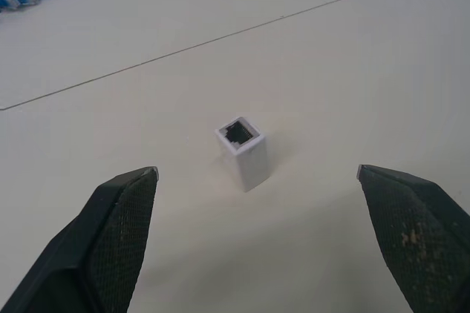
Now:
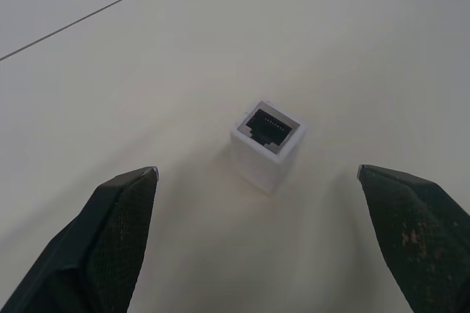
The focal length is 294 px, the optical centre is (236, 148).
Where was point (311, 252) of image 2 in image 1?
[258, 230]
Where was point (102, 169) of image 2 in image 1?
[147, 144]
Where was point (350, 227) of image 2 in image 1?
[294, 221]
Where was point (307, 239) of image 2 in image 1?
[260, 221]
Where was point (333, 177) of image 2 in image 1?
[298, 186]
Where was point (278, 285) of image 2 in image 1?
[225, 244]
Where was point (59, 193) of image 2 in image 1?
[117, 152]
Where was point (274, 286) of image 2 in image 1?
[222, 243]
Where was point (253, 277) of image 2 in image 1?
[210, 233]
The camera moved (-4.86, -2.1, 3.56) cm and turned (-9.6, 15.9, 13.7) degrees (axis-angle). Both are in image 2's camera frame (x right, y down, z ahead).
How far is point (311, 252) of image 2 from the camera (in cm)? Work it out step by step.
Same point in image 1: (258, 230)
Lens distortion: small
Corrected for the turn = (258, 230) rotated by (9.6, -15.9, -13.7) degrees = (190, 182)
Shift in x = 190 - 311 = -121 px
Pixels from centre = 190 - 236 = -46 px
Depth = (focal length × move right - pixels from centre × move ahead) / shift = (294 × (-4.86) - (-46) × 3.56) / (-121) = (-1428.84 - (-163.76)) / (-121) = -1265.08 / (-121) = 10.5 cm
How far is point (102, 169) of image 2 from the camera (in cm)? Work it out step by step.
Same point in image 1: (147, 144)
Lens distortion: small
Corrected for the turn = (147, 144) rotated by (9.6, -15.9, -13.7) degrees = (42, 126)
Shift in x = 42 - 102 = -60 px
Pixels from centre = 42 - 236 = -194 px
Depth = (focal length × move right - pixels from centre × move ahead) / shift = (294 × (-4.86) - (-194) × 3.56) / (-60) = (-1428.84 - (-690.64)) / (-60) = -738.2 / (-60) = 12.3 cm
